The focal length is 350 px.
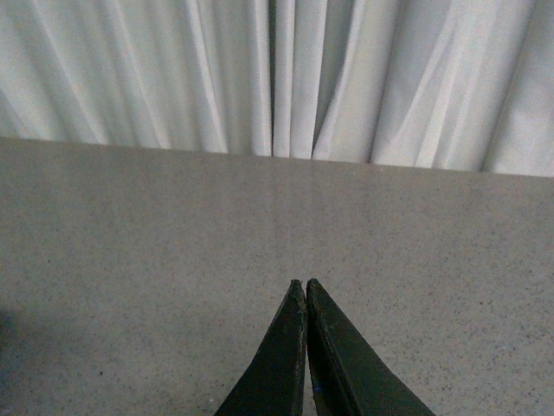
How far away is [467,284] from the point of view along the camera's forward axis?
14.52 inches

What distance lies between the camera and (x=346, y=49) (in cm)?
48.7

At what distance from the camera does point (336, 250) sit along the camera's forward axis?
424mm

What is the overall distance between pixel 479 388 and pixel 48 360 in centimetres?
37.7

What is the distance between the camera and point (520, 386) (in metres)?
0.278

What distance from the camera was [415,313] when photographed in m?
0.342

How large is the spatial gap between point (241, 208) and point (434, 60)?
33.4 centimetres

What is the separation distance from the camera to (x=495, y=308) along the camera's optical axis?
1.124 ft

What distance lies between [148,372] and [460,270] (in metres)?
0.339

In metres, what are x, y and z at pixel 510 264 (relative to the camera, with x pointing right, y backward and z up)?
(0.267, -0.391, -0.060)

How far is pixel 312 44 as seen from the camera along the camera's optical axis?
489 mm

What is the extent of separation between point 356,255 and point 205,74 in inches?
15.49

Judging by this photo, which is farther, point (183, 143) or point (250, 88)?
point (183, 143)

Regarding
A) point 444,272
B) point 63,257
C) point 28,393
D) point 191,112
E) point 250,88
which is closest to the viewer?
point 28,393

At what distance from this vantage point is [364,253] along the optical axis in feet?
1.369

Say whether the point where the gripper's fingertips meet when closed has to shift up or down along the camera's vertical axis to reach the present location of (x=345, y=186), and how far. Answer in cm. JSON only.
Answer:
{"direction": "up", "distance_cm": 6.3}

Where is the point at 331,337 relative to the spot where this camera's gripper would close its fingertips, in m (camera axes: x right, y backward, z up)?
(0.004, 0.026, -0.005)

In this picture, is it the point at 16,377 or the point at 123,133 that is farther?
the point at 123,133

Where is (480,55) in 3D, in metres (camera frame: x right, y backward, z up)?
(0.283, -0.475, 0.217)

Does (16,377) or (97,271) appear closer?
(16,377)

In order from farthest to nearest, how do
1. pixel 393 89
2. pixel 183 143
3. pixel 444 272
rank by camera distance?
pixel 183 143 > pixel 393 89 > pixel 444 272

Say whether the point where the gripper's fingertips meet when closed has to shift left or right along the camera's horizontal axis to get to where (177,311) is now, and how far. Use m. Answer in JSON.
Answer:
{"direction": "left", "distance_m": 0.112}

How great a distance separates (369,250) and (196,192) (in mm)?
288

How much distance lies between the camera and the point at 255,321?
1.127 feet

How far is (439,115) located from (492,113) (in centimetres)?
8.6

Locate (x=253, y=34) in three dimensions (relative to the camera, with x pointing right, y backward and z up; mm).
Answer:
(-35, -503, 261)

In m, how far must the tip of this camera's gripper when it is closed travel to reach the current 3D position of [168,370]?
0.256
